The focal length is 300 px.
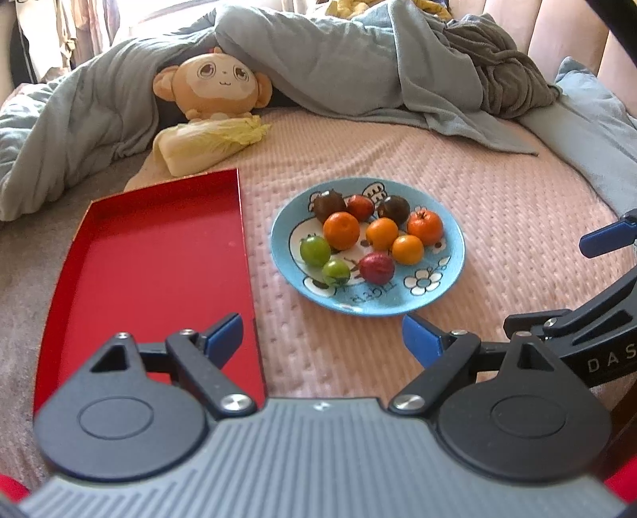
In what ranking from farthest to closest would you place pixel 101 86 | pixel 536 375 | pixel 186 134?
pixel 101 86, pixel 186 134, pixel 536 375

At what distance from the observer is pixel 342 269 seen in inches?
10.76

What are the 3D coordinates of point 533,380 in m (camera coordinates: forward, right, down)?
(0.057, 0.056, 0.036)

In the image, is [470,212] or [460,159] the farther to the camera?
[460,159]

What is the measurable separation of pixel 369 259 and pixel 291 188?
6.84 inches

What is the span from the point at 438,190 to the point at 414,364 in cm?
25.2

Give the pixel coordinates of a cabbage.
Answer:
(207, 140)

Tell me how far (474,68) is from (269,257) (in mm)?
583

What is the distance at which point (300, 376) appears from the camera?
0.226 meters

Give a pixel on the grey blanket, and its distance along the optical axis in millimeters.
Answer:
(339,60), 512 millimeters

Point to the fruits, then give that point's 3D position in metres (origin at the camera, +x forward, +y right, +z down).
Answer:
(370,235), at (0.305, 0.050, -0.011)

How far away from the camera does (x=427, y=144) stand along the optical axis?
1.547 ft

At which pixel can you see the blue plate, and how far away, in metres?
(450, 279), 0.254 metres

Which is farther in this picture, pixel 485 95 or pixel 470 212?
pixel 485 95

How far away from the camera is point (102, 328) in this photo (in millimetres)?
242

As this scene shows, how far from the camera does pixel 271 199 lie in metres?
0.382

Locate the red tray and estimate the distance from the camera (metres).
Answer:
(159, 255), 0.315 metres

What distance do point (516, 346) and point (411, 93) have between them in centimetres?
56.1

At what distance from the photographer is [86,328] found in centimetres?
24.0

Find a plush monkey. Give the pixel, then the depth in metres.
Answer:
[215, 86], 0.457 metres

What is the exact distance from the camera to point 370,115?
1.811ft

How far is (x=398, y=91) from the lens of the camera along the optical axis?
533 millimetres

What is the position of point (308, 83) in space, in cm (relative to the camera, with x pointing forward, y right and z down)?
(52.5, -2.8, -32.3)
